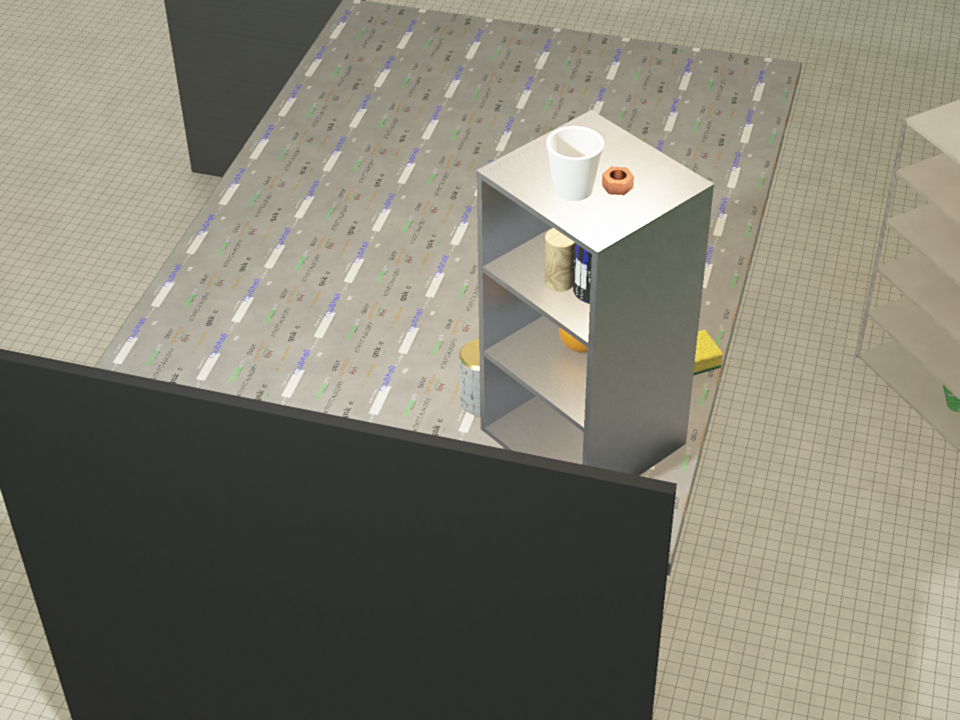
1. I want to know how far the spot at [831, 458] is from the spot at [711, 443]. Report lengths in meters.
0.26 m.
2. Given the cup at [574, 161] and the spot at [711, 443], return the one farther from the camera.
The spot at [711, 443].
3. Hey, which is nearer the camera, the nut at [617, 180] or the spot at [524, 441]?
The nut at [617, 180].
